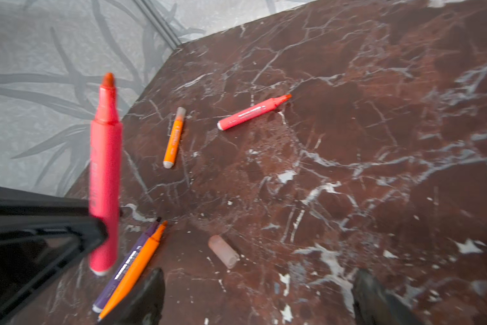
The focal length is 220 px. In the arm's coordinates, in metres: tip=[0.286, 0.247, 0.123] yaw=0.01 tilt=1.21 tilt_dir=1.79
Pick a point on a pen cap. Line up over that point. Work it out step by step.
Pen cap: pixel (222, 250)
Going straight down, the gripper lands at: (321, 308)
Gap right in the image ≈ -0.091 m
Gap up in the image ≈ 0.052 m
Image right, in the arm's axes = (cos(yaw), sin(yaw)) = (cos(0.01), sin(0.01)) = (1.000, 0.010)
Image up, in the arm's axes = (-sin(yaw), cos(yaw)) = (-0.010, 1.000)
Move = gap right × image right + gap up × image up = -0.091 × (1.000, 0.010) + 0.052 × (-0.010, 1.000) = (-0.092, 0.051) m
New position = tip + move = (0.286, 0.247) + (-0.092, 0.051) = (0.194, 0.298) m
Length of the move = √((-0.092)² + 0.051²) = 0.105 m
Lined up before moving (within 0.02 m)? 0.105 ≥ 0.02, so no
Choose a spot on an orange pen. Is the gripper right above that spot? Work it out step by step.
Orange pen: pixel (174, 137)
Going straight down, the gripper lands at: (321, 308)
Gap right in the image ≈ -0.214 m
Gap up in the image ≈ 0.254 m
Image right, in the arm's axes = (cos(yaw), sin(yaw)) = (cos(0.01), sin(0.01)) = (1.000, 0.010)
Image up, in the arm's axes = (-sin(yaw), cos(yaw)) = (-0.010, 1.000)
Move = gap right × image right + gap up × image up = -0.214 × (1.000, 0.010) + 0.254 × (-0.010, 1.000) = (-0.217, 0.252) m
New position = tip + move = (0.286, 0.247) + (-0.217, 0.252) = (0.069, 0.499) m
Length of the move = √((-0.217)² + 0.252²) = 0.333 m
Lined up (within 0.02 m)? 0.333 ≥ 0.02, so no
